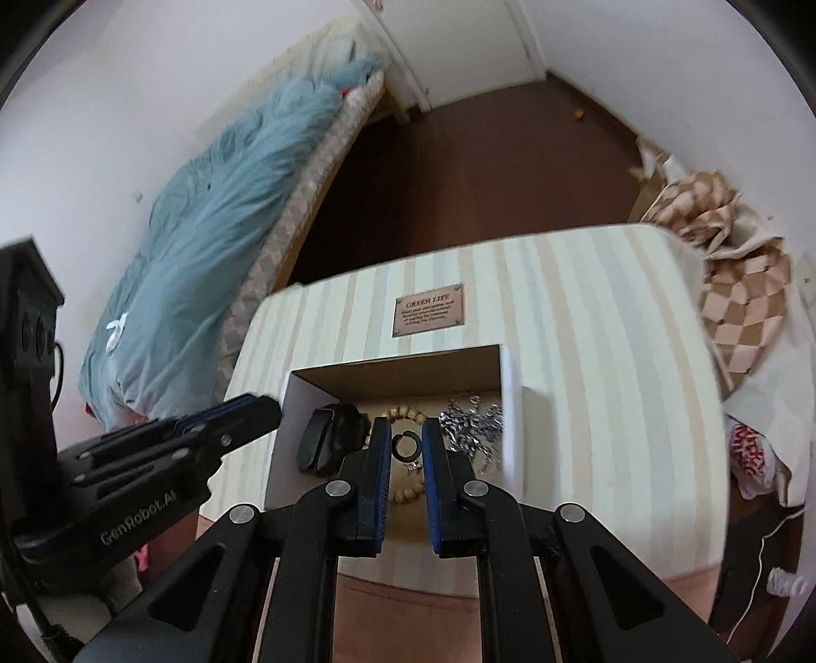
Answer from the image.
Query: How long is the brown plaque at [434, 309] in reality? Answer in centimeters. Return JSON.
Result: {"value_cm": 7}
Query: i need the depth for the box at [421, 381]
Answer in centimeters. Return JSON.
Result: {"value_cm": 24}
Query: Which has the larger distance to the camera, the blue quilt at [213, 215] or the brown plaque at [434, 309]? Return JSON.
Result: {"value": "blue quilt"}
